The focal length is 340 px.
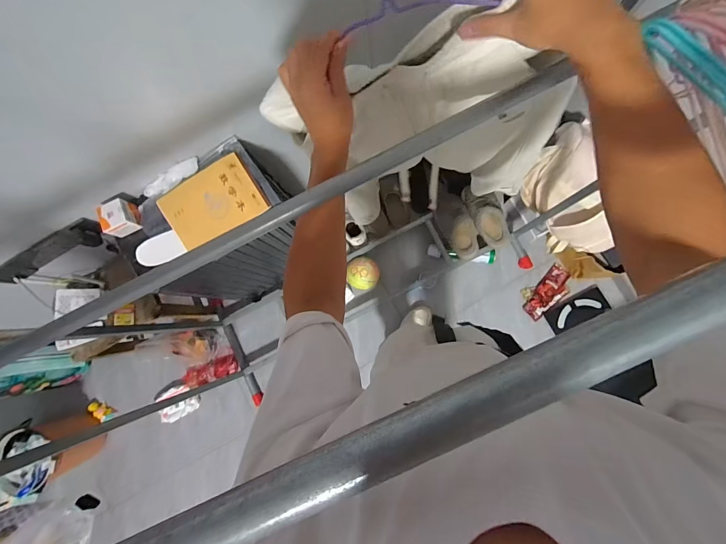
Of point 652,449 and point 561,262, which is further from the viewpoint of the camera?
point 561,262

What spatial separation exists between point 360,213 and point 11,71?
949 millimetres

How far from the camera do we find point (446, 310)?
61.59 inches

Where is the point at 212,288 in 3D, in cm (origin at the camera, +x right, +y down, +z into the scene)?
(-61.8, 7.0, 140.9)

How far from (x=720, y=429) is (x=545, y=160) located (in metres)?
1.134

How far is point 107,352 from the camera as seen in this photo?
4.343 ft

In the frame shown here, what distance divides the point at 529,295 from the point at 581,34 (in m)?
1.386

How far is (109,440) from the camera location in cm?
162.1

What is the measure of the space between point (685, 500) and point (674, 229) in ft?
0.701

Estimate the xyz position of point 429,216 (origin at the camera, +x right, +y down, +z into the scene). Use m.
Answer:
(0.297, -0.248, 1.526)

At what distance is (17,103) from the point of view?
75.6 cm

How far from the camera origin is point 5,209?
0.896 m

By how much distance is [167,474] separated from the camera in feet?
5.048

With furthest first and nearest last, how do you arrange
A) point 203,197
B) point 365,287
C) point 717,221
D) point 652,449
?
point 365,287, point 203,197, point 717,221, point 652,449

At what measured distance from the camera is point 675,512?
0.600 ft

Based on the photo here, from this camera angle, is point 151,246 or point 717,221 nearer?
point 717,221

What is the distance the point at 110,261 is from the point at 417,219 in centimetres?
119.3

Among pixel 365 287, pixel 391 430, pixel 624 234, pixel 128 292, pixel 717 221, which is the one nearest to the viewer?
pixel 391 430

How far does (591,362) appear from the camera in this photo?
177mm

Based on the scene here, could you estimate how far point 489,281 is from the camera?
5.041 feet

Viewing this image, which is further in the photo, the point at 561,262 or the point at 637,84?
the point at 561,262

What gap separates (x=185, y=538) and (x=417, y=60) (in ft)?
1.698

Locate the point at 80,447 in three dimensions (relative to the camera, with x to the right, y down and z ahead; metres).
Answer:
(-1.275, 0.792, 1.547)
